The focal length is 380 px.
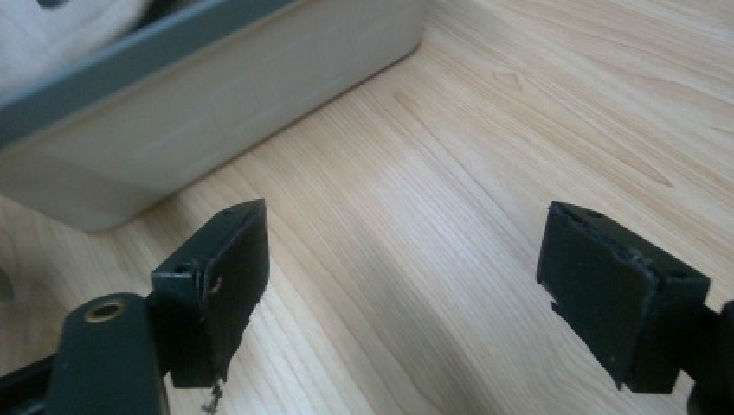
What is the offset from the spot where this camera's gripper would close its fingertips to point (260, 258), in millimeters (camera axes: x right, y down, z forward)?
(-35, 4, -20)

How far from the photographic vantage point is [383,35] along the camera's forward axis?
0.710 feet

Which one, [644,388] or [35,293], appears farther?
[35,293]

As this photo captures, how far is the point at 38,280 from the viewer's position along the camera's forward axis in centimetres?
19.1

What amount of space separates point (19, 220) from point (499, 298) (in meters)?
0.260

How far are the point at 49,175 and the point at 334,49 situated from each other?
0.472 feet

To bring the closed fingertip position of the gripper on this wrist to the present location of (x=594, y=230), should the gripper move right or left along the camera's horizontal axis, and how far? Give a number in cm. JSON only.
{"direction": "right", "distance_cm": 4.0}

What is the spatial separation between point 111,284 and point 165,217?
4.2cm

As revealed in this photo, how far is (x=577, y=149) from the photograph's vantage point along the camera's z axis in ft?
0.648

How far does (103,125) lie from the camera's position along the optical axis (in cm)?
15.3

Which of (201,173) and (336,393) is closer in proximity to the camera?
(336,393)

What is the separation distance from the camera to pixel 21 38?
176 millimetres

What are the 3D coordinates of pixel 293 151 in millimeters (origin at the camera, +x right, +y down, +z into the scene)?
(-42, -33, 217)

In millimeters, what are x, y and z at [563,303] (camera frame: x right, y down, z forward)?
(47, 23, 89)

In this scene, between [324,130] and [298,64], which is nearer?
[298,64]

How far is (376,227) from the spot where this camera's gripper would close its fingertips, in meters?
0.075

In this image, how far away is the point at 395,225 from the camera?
0.612 feet

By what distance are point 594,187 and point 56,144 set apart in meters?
0.240

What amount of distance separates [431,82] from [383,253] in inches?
4.62

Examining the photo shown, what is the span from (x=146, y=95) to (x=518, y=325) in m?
0.183

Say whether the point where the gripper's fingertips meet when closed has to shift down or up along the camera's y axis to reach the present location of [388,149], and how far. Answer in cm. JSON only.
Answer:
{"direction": "up", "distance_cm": 4.1}

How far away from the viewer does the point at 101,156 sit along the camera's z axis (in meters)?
0.164

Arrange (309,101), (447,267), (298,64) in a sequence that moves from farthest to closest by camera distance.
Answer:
(309,101), (298,64), (447,267)

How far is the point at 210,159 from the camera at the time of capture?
0.674 feet

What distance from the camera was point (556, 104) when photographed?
8.43 inches

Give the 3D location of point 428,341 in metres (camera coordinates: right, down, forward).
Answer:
(0.027, 0.056, 0.158)

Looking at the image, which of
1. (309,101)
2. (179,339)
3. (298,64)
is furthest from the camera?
(309,101)
